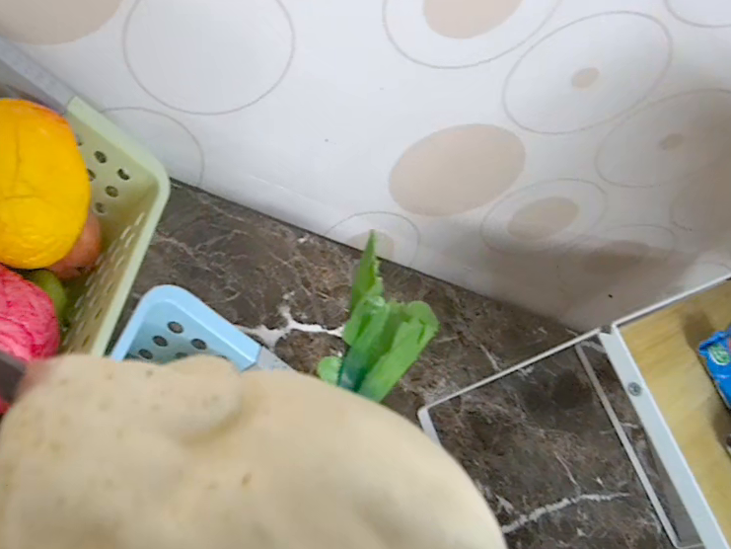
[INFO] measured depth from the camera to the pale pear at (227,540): 68 mm
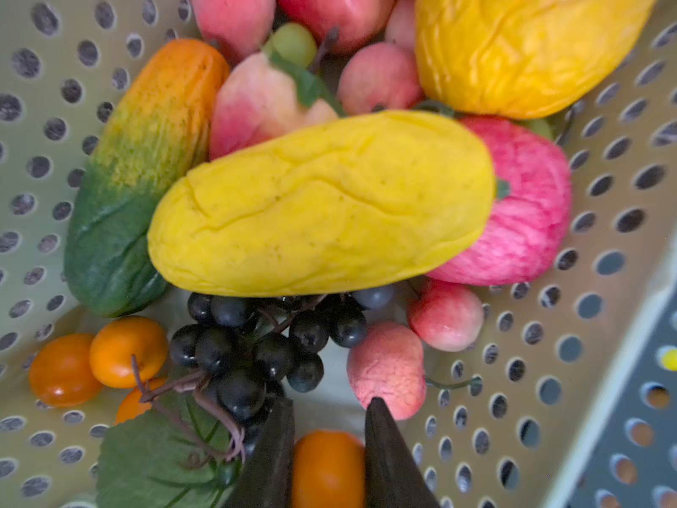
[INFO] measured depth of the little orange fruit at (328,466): 72 mm
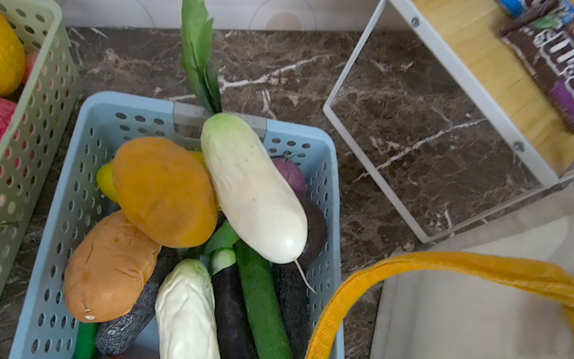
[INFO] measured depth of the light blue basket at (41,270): 203 mm
